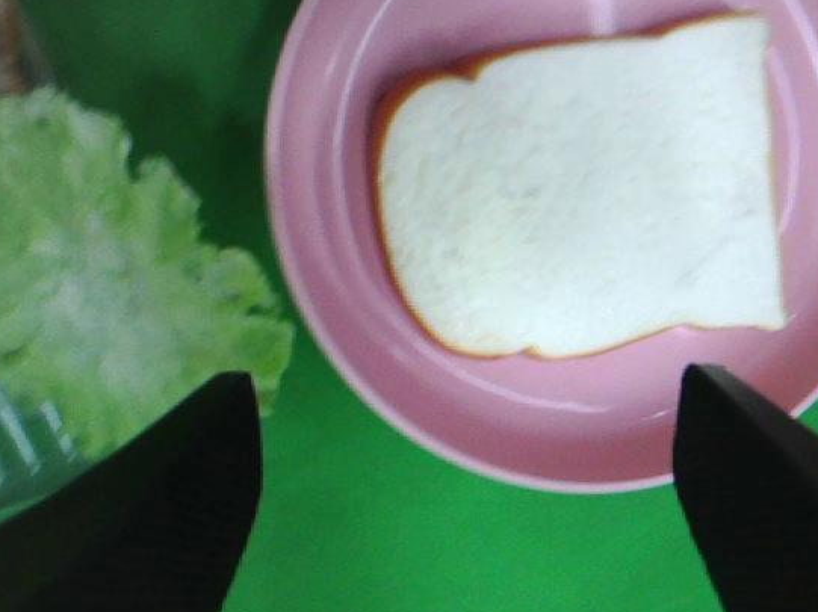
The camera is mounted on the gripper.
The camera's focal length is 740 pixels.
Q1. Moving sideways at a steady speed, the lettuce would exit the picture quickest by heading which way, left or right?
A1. left

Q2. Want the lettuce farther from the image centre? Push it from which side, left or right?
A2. right

